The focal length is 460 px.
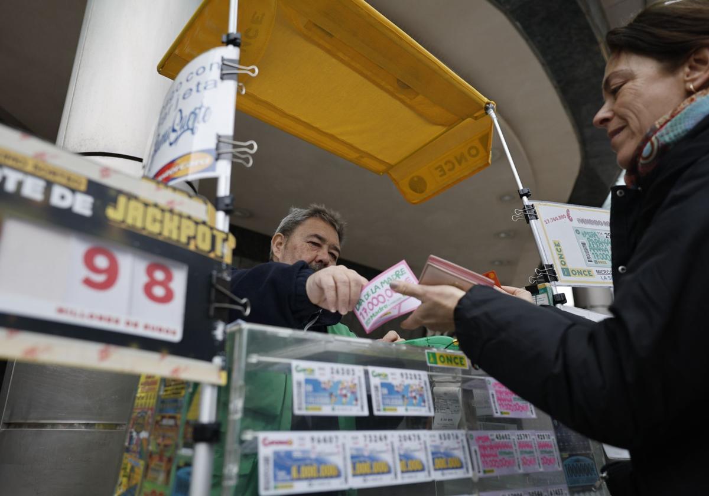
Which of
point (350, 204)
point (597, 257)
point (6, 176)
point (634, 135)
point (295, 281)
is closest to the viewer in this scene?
point (6, 176)

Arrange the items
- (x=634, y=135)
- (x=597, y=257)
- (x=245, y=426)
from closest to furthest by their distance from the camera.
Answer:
(x=245, y=426), (x=634, y=135), (x=597, y=257)

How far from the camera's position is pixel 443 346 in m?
1.91

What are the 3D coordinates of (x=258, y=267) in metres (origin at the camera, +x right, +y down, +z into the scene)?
(-0.32, 0.07, 1.53)

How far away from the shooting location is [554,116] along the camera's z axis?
15.9 feet

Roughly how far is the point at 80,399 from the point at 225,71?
5.07 feet

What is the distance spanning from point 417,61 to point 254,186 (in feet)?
13.2

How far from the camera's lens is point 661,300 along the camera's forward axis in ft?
2.49

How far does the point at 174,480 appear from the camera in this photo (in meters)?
0.94

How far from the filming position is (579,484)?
127cm

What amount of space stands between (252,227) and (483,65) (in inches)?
160

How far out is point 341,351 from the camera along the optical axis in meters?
1.05

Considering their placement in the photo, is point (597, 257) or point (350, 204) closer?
point (597, 257)

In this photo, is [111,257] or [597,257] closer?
[111,257]

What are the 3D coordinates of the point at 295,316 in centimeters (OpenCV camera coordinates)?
(-18, 21, 140)

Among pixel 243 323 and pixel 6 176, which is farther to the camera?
pixel 243 323

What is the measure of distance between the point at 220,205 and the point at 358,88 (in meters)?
1.36

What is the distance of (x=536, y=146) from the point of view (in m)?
5.33

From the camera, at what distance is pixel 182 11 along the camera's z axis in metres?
2.56

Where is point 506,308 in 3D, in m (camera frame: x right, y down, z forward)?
(0.30, 0.12, 0.90)

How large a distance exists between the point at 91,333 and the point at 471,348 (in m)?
0.68

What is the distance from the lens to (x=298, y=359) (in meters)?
1.04

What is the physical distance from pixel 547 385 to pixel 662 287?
9.9 inches
